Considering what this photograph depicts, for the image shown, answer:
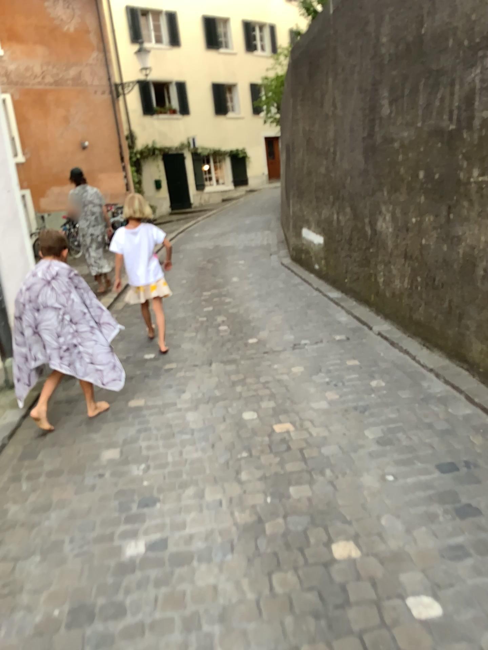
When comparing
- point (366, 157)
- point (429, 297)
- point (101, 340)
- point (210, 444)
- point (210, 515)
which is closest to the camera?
point (210, 515)

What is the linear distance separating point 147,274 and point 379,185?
2.06 meters

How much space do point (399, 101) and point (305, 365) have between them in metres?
2.10

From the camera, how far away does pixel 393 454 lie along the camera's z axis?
8.57ft

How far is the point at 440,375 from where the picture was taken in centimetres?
344

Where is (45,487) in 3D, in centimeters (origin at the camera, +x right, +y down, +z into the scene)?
(-95, 78, 256)

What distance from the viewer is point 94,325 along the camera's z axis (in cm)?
306

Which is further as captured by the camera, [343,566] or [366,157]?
[366,157]

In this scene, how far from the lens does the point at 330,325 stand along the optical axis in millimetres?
4676

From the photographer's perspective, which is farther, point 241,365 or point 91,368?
point 241,365

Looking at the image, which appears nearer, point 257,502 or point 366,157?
point 257,502

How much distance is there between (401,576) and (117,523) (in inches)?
45.3

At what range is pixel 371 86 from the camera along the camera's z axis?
452cm

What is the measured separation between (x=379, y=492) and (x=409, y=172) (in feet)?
8.33

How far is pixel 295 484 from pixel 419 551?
2.06 feet

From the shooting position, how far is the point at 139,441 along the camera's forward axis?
115 inches

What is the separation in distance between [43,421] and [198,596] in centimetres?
163

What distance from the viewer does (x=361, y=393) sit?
3.31 meters

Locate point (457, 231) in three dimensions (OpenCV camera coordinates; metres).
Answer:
(1.33, -0.57, 3.36)

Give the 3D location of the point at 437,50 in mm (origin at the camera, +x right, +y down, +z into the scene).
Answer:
(1244, -1764, 3480)

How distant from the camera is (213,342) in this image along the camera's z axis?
176 inches

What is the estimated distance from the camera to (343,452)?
2.67 meters

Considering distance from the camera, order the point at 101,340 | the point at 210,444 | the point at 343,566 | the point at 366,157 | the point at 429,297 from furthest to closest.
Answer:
the point at 366,157, the point at 429,297, the point at 101,340, the point at 210,444, the point at 343,566
